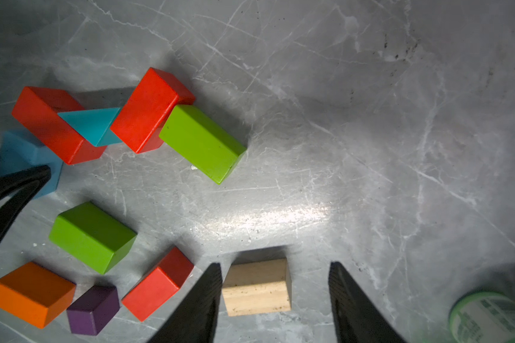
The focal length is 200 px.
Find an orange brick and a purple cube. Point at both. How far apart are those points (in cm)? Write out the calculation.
Orange brick: at (33, 294), depth ≈ 21.0 cm
Purple cube: at (92, 310), depth ≈ 20.4 cm
Difference in the image plane ≈ 6.9 cm
Depth difference = 21.0 - 20.4 = 0.6 cm
Total distance = sqrt(difference in the image plane^2 + depth difference^2) = sqrt(6.9^2 + 0.6^2) = 6.9 cm
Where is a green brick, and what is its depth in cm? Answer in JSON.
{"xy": [94, 238], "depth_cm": 18.5}
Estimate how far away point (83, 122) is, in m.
0.16
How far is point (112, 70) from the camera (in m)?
0.18
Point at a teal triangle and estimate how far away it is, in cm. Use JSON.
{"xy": [90, 123], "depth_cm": 16.1}
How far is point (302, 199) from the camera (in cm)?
18.8
